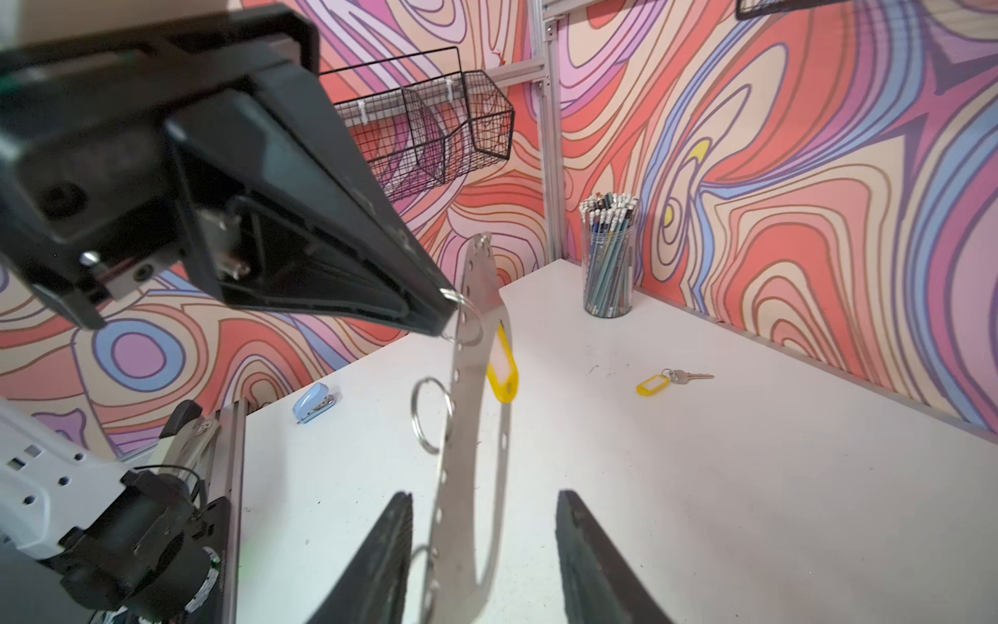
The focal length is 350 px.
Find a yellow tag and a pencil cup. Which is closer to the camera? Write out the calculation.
Yellow tag: pixel (646, 391), depth ≈ 47.3 cm
Pencil cup: pixel (608, 250), depth ≈ 55.9 cm
Comparison: 47.3 < 55.9
Answer: yellow tag
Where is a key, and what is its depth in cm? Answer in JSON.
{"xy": [681, 378], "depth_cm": 48.0}
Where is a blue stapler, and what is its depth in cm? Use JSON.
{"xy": [317, 399], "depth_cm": 55.4}
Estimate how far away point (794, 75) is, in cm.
40.8
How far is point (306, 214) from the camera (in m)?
0.090
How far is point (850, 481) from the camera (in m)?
0.340
